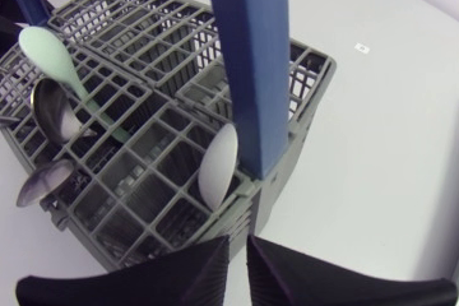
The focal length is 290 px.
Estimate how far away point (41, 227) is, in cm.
22.4
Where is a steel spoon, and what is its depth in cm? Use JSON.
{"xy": [217, 161], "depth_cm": 9.5}
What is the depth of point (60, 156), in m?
0.108
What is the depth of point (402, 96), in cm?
28.9
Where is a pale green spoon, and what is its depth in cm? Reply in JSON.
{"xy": [51, 55], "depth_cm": 10.8}
